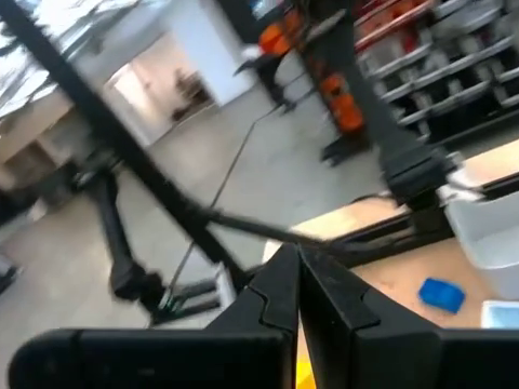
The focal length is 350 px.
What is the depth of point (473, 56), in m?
1.763
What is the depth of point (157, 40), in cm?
498.8
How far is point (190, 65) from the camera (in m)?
5.154
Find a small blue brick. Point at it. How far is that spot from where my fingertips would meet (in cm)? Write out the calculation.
Where the fingertips would meet: at (294, 255), depth ≈ 10.9 cm
Small blue brick: at (442, 295), depth ≈ 45.0 cm
Ahead = object depth − fingertip depth = 45.0 − 10.9 = 34.1 cm
Right of the fingertips ≈ 22.7 cm
Down from the fingertips ≈ 11.0 cm
Total distance = √(ahead² + right² + down²) = √(34.1² + 22.7² + 11.0²) = 42.4 cm
